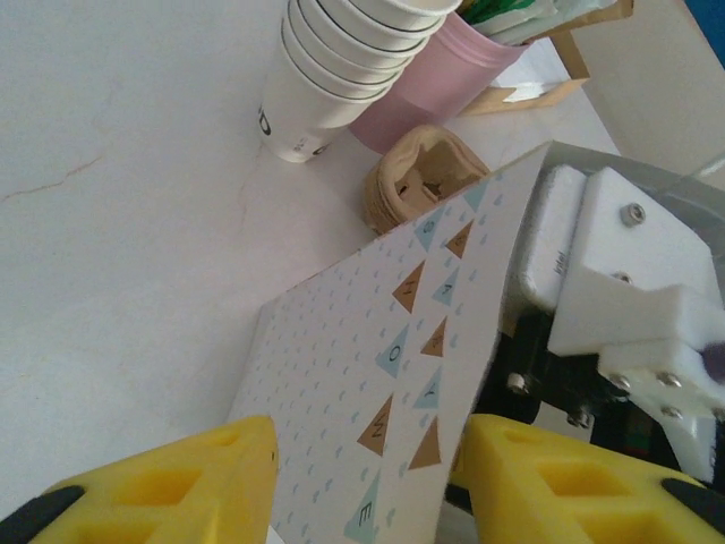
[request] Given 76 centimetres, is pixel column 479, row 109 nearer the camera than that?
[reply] Yes
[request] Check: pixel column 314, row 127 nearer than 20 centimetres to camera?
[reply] No
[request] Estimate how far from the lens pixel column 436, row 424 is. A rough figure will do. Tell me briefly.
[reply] Looking through the camera, pixel column 436, row 424 is about 9 centimetres away.
